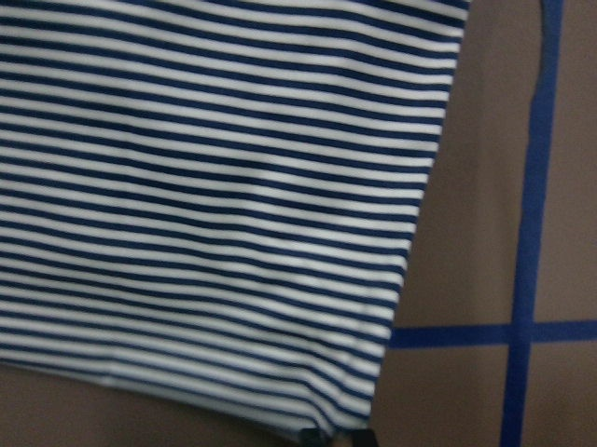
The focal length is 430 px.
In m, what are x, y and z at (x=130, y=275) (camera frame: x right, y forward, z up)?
(-0.072, 0.184, -0.023)

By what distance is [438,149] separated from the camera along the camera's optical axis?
0.643 feet

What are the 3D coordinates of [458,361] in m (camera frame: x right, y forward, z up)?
(0.076, 0.208, -0.067)

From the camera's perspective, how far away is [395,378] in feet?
0.68

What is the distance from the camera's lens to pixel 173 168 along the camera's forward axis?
182 millimetres

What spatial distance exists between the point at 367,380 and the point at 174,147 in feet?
0.41

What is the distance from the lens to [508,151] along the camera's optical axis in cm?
19.7

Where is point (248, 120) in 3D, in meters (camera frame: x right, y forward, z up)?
(-0.022, 0.182, 0.043)

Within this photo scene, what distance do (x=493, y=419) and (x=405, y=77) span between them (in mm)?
170

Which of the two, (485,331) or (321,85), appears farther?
(485,331)

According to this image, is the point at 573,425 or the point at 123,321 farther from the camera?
the point at 573,425

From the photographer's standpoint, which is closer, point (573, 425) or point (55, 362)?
point (55, 362)

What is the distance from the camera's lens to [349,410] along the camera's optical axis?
0.17m

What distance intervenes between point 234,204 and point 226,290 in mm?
37

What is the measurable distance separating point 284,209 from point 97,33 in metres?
0.10

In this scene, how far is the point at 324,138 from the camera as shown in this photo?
18.3 cm

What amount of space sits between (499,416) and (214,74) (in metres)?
0.21

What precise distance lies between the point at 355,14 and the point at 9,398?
0.23 meters

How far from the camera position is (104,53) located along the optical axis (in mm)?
174

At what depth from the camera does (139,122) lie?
7.03 inches

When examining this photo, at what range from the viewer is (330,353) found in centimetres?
18.0
